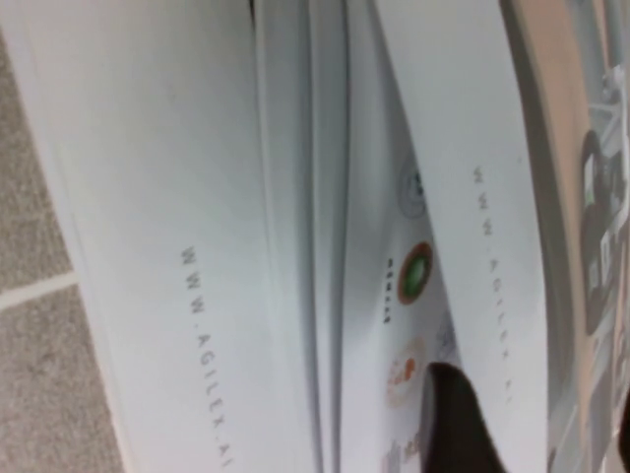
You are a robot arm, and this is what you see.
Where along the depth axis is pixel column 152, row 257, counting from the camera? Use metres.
0.113
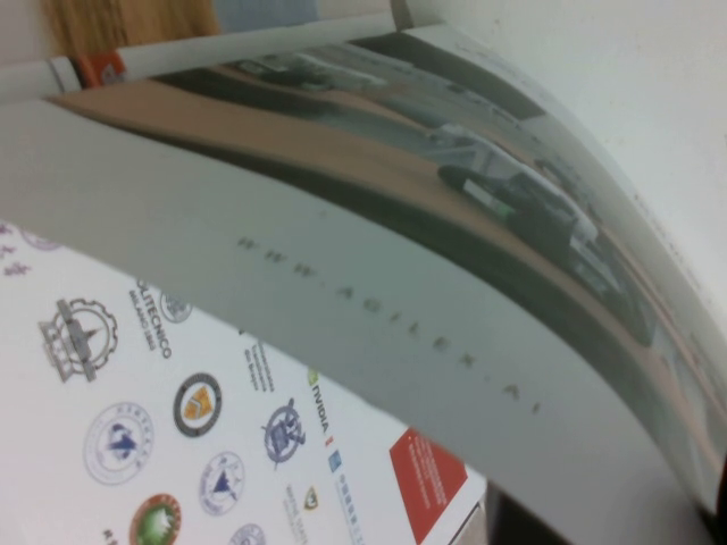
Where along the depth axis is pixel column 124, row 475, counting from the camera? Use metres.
0.177
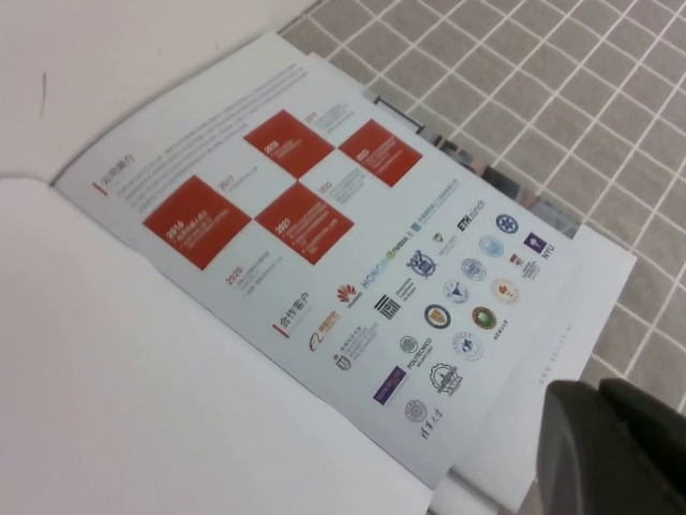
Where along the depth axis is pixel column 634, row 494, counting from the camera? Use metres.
0.076
